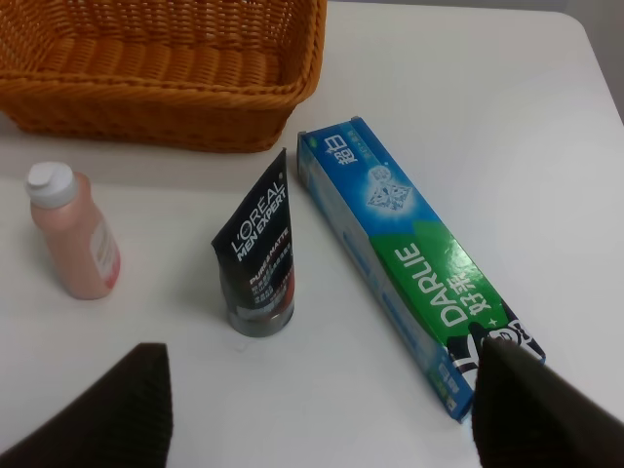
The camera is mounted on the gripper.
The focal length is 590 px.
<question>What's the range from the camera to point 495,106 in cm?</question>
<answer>57.2 cm.</answer>
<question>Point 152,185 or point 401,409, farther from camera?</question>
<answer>Point 152,185.</answer>
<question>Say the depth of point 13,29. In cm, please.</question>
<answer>53.1 cm.</answer>
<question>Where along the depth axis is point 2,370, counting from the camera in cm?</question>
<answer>39.0 cm.</answer>
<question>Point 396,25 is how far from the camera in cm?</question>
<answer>64.2 cm.</answer>
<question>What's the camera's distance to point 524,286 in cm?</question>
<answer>45.1 cm.</answer>
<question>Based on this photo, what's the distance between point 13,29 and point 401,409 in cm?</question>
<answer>46.1 cm.</answer>
